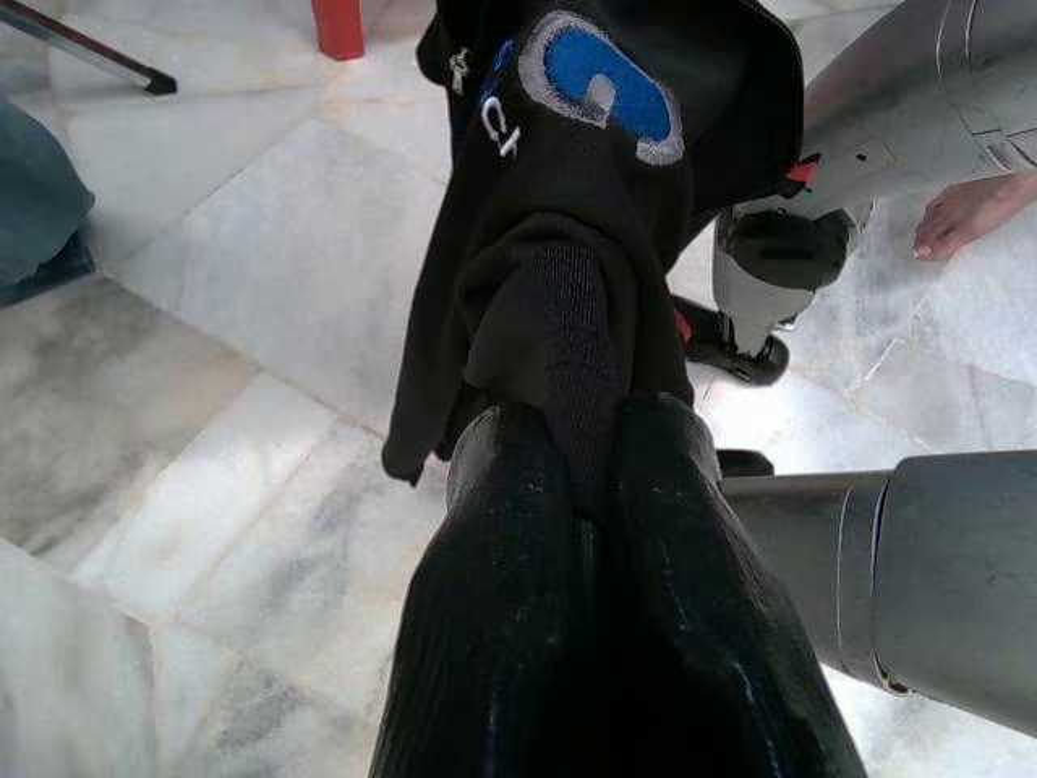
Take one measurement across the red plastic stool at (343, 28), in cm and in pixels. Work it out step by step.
True size ≈ 5.4 cm
Edge pixels: (318, 30), (360, 27)
Apparent size = √((360 - 318)² + (30 - 27)²) = 42 px
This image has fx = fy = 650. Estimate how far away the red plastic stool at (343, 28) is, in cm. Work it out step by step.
Distance from the camera = focal length · true size / apparent size = 650 · 5.4 / 42 = 83.6 cm
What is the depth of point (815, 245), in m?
0.423
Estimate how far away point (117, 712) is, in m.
0.645
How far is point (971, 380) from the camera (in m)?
0.787
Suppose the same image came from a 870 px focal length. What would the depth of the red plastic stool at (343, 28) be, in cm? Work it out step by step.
Distance from the camera = focal length · true size / apparent size = 870 · 5.4 / 42 = 111.9 cm
